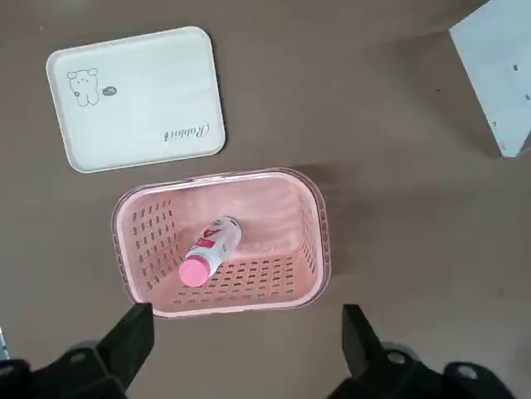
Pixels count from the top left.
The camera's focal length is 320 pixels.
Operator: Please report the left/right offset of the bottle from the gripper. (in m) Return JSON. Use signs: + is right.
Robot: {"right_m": -0.07}
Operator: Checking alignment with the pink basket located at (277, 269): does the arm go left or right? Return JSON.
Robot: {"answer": "right"}
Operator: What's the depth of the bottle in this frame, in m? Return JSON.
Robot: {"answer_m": 0.49}
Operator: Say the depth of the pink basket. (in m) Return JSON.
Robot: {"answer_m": 0.56}
